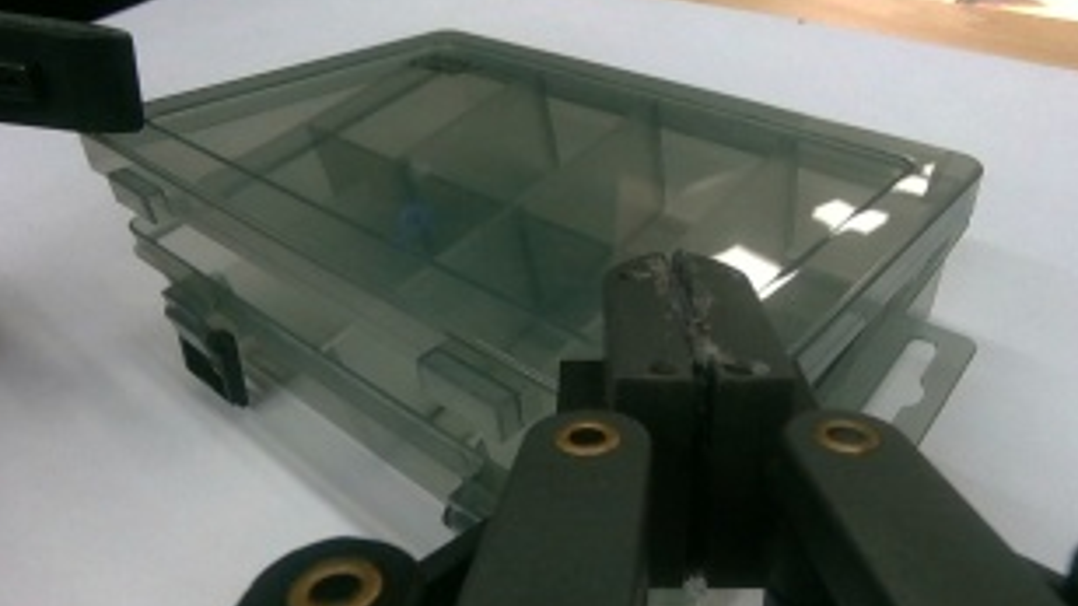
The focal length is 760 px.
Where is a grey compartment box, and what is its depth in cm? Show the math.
Position in the image: (390, 197)
Edges: (182, 344), (953, 151)
Size in the image = √((953 - 182)² + (344 - 151)²) = 795 px
Real size ≈ 21.0 cm
Distance from the camera = focal length · real size / size in the image = 760 · 21.0 / 795 = 20.1 cm
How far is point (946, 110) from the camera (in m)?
0.294
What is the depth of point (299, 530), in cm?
18.7
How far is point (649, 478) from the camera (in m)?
0.070
